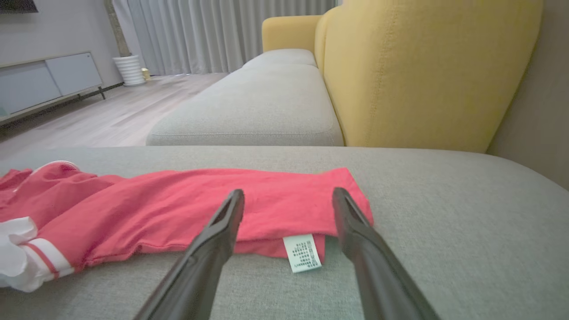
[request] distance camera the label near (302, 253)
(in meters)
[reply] 0.186 meters
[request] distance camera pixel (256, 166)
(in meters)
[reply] 0.335 meters
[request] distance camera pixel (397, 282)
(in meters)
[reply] 0.061 meters
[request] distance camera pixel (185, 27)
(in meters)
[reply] 3.197 meters
